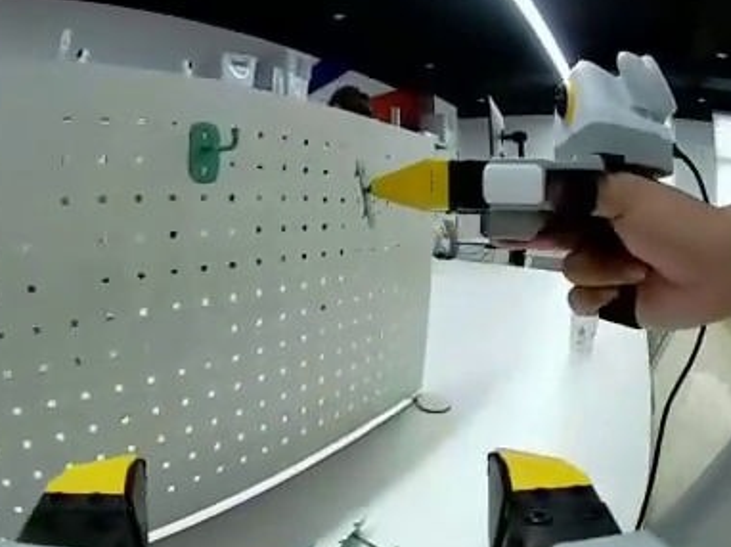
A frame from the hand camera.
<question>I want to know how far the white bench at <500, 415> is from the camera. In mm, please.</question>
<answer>about 525 mm</answer>
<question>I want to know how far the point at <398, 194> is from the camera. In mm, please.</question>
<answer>about 224 mm</answer>
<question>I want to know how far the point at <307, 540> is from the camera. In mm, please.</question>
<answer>about 292 mm</answer>
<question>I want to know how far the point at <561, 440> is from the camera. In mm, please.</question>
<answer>about 450 mm</answer>
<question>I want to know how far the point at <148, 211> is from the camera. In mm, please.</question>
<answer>about 238 mm</answer>
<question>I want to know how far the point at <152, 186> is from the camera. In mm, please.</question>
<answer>about 238 mm</answer>
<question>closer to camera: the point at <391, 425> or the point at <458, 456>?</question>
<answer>the point at <458, 456></answer>
